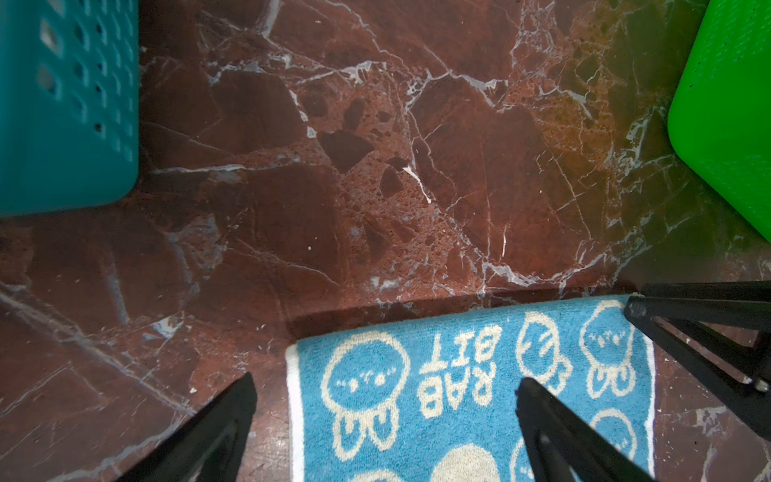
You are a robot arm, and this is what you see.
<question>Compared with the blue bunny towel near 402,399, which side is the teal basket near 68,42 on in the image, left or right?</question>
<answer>Left</answer>
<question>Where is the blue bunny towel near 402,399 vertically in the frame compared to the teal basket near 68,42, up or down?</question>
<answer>Down</answer>
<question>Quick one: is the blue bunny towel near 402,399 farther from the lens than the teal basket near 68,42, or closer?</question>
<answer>Farther</answer>
